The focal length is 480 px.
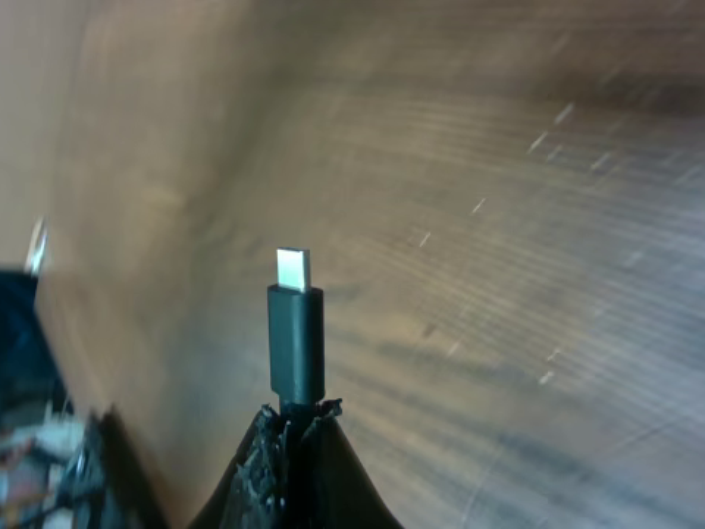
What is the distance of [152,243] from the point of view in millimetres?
371

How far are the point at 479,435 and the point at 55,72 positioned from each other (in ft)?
2.300

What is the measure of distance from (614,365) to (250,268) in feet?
0.607

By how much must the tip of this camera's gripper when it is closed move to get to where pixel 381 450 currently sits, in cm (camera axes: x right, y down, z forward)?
(2.0, 3.8, 9.2)

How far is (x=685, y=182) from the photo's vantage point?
0.129 meters

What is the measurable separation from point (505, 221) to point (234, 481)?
126 millimetres

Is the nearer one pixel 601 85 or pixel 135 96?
pixel 601 85

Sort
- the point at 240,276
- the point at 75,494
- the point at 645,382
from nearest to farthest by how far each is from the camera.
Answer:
1. the point at 645,382
2. the point at 240,276
3. the point at 75,494

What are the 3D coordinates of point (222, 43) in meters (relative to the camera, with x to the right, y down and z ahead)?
(-0.090, -0.153, 0.320)

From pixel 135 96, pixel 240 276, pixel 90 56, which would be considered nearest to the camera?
pixel 240 276

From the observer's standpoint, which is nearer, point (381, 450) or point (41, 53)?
point (381, 450)

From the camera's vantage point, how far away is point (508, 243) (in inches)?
6.29

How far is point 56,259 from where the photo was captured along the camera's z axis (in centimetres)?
60.2

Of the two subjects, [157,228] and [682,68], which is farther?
[157,228]

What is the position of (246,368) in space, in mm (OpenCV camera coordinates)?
(-59, 57, 258)

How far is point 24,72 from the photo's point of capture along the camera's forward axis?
58.1 cm

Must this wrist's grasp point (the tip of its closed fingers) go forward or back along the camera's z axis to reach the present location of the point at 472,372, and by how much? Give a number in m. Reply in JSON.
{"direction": "forward", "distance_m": 0.069}

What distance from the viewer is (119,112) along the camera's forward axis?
47.2 centimetres

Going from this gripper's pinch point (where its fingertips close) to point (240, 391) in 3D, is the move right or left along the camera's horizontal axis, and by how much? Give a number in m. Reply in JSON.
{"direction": "left", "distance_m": 0.053}

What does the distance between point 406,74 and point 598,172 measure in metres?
0.090

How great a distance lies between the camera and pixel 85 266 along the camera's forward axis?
50.3cm

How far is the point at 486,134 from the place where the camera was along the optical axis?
0.557 feet

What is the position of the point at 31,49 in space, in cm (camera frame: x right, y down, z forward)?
(-41.6, -28.0, 57.7)

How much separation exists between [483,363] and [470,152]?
73 mm

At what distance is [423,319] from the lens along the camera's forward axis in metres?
0.180

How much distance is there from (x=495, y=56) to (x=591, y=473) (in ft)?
0.443

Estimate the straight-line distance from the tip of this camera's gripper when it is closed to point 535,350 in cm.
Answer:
8.5
